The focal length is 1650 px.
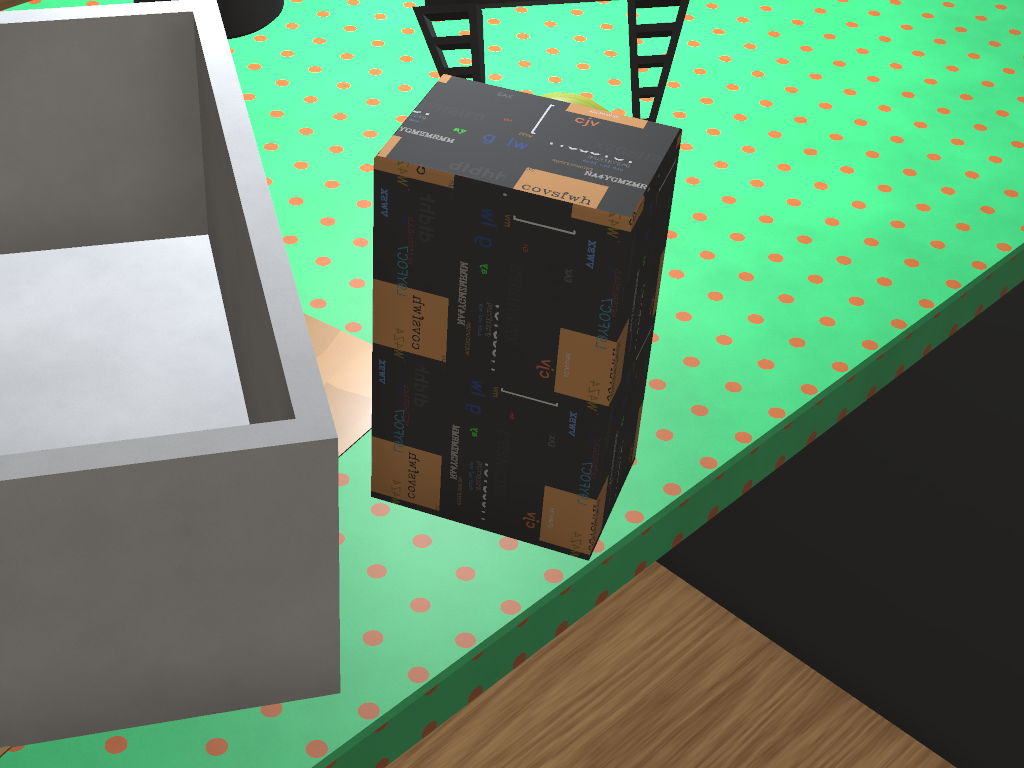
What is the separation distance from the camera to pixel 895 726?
5.778ft

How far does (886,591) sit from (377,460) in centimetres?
113.8

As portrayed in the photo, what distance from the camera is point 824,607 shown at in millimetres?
1760

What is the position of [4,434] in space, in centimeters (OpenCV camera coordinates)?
(-20.7, 2.1, 67.2)

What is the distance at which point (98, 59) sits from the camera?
2.362ft

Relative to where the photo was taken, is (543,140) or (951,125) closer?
(543,140)

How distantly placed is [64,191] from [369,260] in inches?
5.66

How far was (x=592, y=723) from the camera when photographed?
1.740 m

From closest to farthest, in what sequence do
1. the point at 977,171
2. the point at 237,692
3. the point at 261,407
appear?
the point at 237,692
the point at 261,407
the point at 977,171

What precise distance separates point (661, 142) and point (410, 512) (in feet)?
0.596

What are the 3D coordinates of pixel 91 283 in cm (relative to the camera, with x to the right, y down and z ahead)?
(-19.3, -4.6, 75.5)

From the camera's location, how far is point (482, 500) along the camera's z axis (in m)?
0.640

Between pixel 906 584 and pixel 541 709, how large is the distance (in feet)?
1.323

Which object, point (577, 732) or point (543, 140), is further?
point (577, 732)

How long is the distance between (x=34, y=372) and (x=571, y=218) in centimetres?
27.7

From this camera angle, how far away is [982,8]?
1040mm

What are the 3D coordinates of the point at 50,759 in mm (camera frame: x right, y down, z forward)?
(-155, 126, 553)

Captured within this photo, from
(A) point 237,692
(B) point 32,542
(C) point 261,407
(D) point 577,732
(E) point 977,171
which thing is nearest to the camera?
(B) point 32,542

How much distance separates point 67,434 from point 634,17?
0.952 feet

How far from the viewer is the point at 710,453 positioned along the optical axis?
0.694m

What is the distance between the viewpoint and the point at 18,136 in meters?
0.733

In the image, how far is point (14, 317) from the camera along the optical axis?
2.403ft

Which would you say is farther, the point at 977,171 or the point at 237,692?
the point at 977,171
